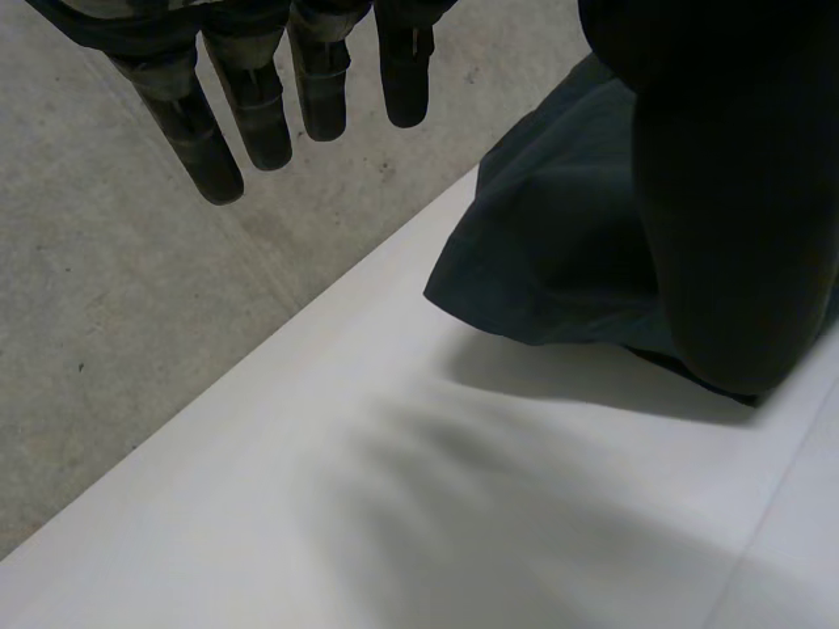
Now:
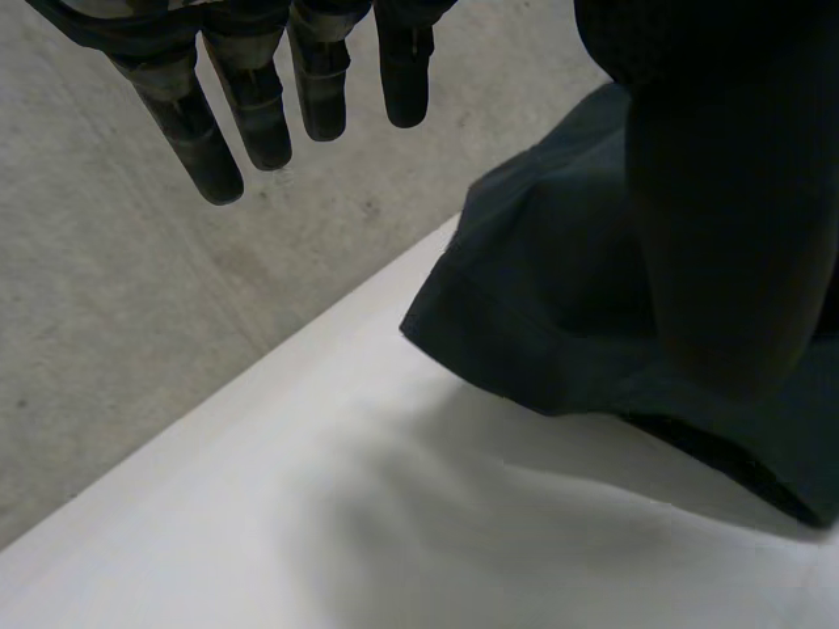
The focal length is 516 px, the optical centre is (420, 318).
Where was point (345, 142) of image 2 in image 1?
[357, 107]
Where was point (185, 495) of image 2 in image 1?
[249, 442]
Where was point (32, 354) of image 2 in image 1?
[85, 321]
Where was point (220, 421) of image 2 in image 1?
[266, 376]
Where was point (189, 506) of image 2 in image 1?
[256, 450]
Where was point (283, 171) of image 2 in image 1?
[302, 135]
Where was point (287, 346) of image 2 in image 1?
[317, 305]
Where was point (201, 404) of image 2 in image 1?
[240, 362]
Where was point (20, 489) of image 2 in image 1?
[87, 443]
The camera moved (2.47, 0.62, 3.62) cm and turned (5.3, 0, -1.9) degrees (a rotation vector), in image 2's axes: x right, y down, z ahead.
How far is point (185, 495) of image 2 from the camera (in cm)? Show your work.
Match in image 1: (249, 442)
Lens distortion: small
Without the rotation = (249, 442) rotated by (-5.3, 0, 1.9) degrees = (240, 488)
Shift in x = 240 - 185 = 55 px
Pixels from centre = 240 - 420 = -180 px
Depth = (focal length * move right - pixels from centre * move ahead) / shift = (516 * 2.47 - (-180) * 3.62) / 55 = (1274.52 - (-651.6)) / 55 = 1926.12 / 55 = 35.0 cm
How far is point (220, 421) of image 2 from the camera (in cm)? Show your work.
Match in image 1: (266, 376)
Lens distortion: small
Without the rotation = (266, 376) rotated by (-5.3, 0, 1.9) degrees = (261, 420)
Shift in x = 261 - 220 = 41 px
Pixels from centre = 261 - 420 = -159 px
Depth = (focal length * move right - pixels from centre * move ahead) / shift = (516 * 2.47 - (-159) * 3.62) / 41 = (1274.52 - (-575.58)) / 41 = 1850.1 / 41 = 45.1 cm
